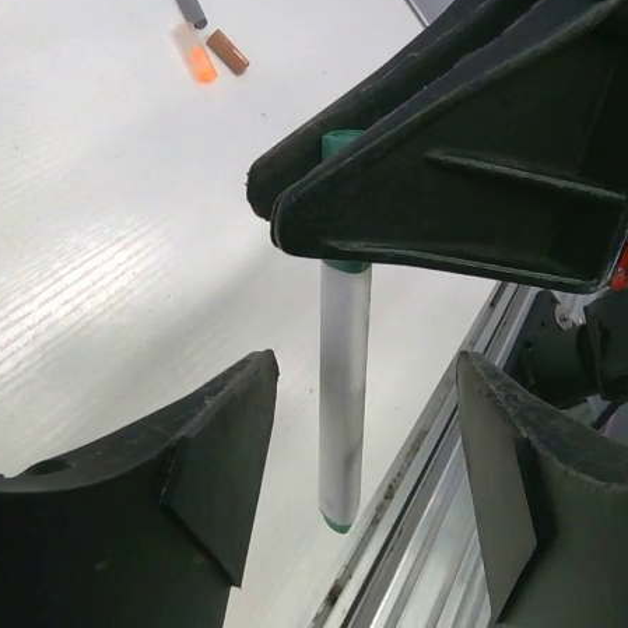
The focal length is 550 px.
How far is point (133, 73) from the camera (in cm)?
33.6
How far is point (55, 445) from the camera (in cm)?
24.8
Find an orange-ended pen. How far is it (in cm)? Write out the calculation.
Location: (195, 55)
Opposite edges: (179, 26), (209, 81)
Apparent span = sqrt((209 - 179)^2 + (81 - 26)^2) = 63 px
True span ≈ 4.4 cm
Depth = focal length * true span / apparent span = 550 * 4.4 / 63 = 38.4 cm
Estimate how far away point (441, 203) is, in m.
0.12
